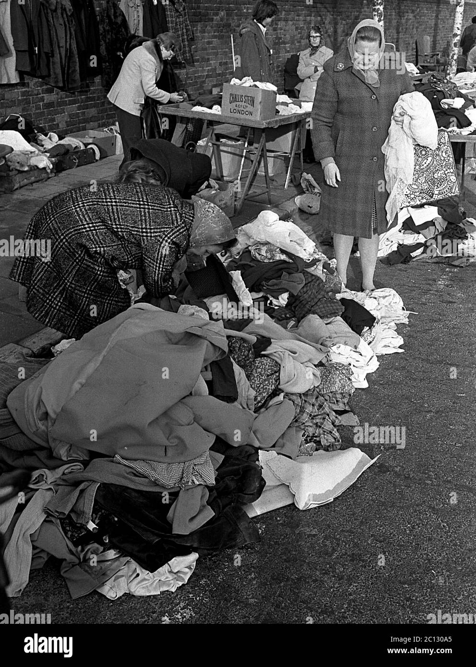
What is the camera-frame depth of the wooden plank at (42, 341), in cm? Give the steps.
Edges: (30, 353), (63, 334)
True size across the view ≈ 23.9 cm
Size in the image = √((63 - 30)² + (353 - 334)²) = 38 px
Focal length ≈ 690 px
Depth = focal length · true size / size in the image = 690 · 23.9 / 38 = 434.0 cm
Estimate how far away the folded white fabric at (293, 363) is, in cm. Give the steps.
Edges: (262, 353), (323, 353)
True size across the view ≈ 32.5 cm
Size in the image = 323 - 262 = 61 px
Depth = focal length · true size / size in the image = 690 · 32.5 / 61 = 367.6 cm
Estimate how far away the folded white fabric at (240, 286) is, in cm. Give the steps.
Edges: (233, 271), (248, 306)
True size across the view ≈ 26.3 cm
Size in the image = √((248 - 233)² + (306 - 271)²) = 38 px
Depth = focal length · true size / size in the image = 690 · 26.3 / 38 = 477.6 cm
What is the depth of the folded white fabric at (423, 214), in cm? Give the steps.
Edges: (410, 215), (438, 215)
True size across the view ≈ 28.0 cm
Size in the image = 438 - 410 = 28 px
Depth = focal length · true size / size in the image = 690 · 28.0 / 28 = 690.0 cm
